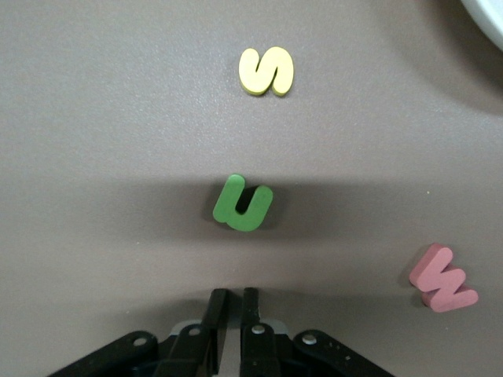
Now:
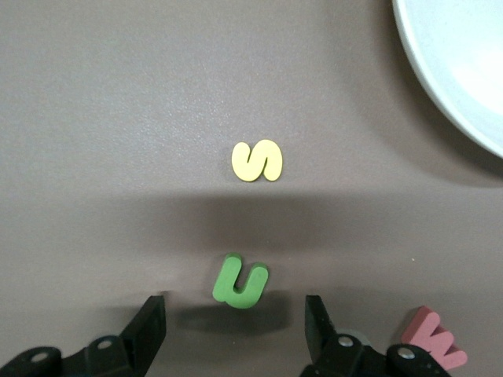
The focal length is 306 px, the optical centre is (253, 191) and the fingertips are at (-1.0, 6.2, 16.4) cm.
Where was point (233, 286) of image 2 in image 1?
[235, 207]
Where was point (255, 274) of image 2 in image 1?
[258, 195]
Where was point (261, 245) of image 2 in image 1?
[266, 167]
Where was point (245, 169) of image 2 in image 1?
[253, 79]
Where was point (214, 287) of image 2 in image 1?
[215, 207]
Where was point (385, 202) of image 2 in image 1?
[402, 128]
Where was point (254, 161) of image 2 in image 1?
[263, 71]
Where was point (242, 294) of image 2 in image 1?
[244, 215]
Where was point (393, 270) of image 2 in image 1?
[406, 203]
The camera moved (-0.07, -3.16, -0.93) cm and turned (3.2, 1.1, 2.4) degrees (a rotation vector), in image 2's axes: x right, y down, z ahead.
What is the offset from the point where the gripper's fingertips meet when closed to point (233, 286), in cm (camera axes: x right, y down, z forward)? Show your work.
Match in image 1: (235, 207)
Lens distortion: small
With the camera's turn undone = (235, 207) rotated by (-3.2, -1.1, -2.4) degrees = (230, 225)
Parallax in y = 225 − 286 = -61 px
Pixels from centre = 225 − 191 = 34 px
Depth = (focal length × move down − pixels from centre × move ahead) ÷ parallax = (306 × (-3.16) − 34 × (-0.93)) ÷ (-61) = (-966.96 − (-31.62)) ÷ (-61) = -935.34 ÷ (-61) = 15.3 cm
Right of the camera = (x − centre x) × depth ÷ focal length = (233 − 253) × 15.3 ÷ 306 = -1.0 cm
Down from the camera = (y − centre y) × depth ÷ focal length = (286 − 191) × 15.3 ÷ 306 = 4.8 cm
From the fingertips = (right, down, depth) − fingertips = (-1.0, 4.8, 15.3) − (-1.0, 6.2, 16.4) = (0.0, -1.4, -1.1) cm
Is that point where the fingertips would close? maybe
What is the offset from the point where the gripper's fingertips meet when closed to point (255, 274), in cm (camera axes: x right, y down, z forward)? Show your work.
Match in image 1: (258, 195)
Lens distortion: small
With the camera's turn undone = (258, 195) rotated by (-3.2, -1.1, -2.4) degrees = (253, 212)
Parallax in y = 212 − 274 = -62 px
Pixels from centre = 212 − 191 = 21 px
Depth = (focal length × move down − pixels from centre × move ahead) ÷ parallax = (306 × (-3.16) − 21 × (-0.93)) ÷ (-62) = (-966.96 − (-19.53)) ÷ (-62) = -947.43 ÷ (-62) = 15.3 cm
Right of the camera = (x − centre x) × depth ÷ focal length = (255 − 253) × 15.3 ÷ 306 = 0.1 cm
Down from the camera = (y − centre y) × depth ÷ focal length = (274 − 191) × 15.3 ÷ 306 = 4.2 cm
From the fingertips = (right, down, depth) − fingertips = (0.1, 4.2, 15.3) − (-1.0, 6.2, 16.4) = (1.1, -2.0, -1.1) cm
Is that point where the fingertips would close? no
